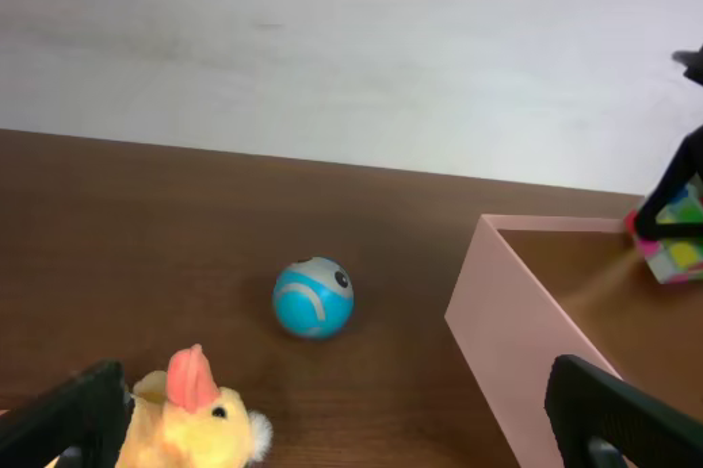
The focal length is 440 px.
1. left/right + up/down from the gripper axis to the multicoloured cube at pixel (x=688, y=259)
right 23 centimetres; down 7 centimetres
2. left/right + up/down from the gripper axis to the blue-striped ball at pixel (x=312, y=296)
left 2 centimetres; down 10 centimetres
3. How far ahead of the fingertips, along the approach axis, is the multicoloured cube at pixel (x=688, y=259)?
18 centimetres
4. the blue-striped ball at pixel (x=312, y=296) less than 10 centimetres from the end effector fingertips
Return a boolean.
false
